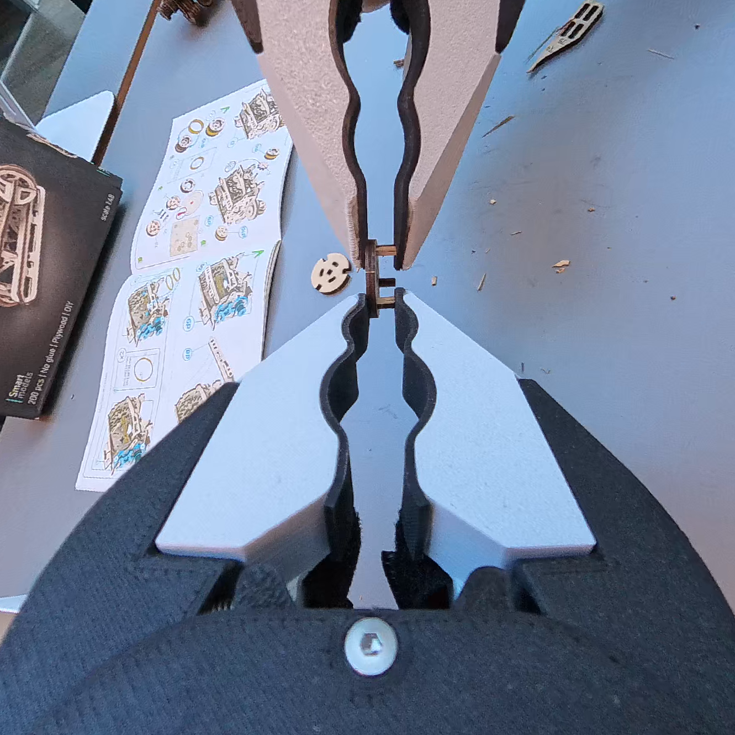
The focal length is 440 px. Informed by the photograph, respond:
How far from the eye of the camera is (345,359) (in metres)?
0.103

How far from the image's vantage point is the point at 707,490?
14.4cm

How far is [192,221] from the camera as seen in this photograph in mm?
313

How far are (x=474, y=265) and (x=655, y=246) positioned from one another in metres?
0.074

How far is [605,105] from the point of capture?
0.637ft

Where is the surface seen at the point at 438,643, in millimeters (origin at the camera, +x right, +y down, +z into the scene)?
(8, 31, 53)

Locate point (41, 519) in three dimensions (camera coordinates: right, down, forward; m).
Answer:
(-0.213, 0.097, 0.309)

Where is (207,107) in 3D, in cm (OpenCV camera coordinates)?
(-13.3, -21.9, 36.1)

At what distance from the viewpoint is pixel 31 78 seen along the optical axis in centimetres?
296.4

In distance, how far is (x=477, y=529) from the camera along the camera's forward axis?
0.068 meters

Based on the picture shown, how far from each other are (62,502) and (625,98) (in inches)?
15.55

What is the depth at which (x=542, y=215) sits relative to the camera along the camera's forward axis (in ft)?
0.643

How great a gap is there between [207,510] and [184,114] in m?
0.412

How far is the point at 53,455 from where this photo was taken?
1.063 feet

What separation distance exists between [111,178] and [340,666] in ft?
1.359

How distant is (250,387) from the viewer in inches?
3.78

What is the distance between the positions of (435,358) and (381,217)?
162mm
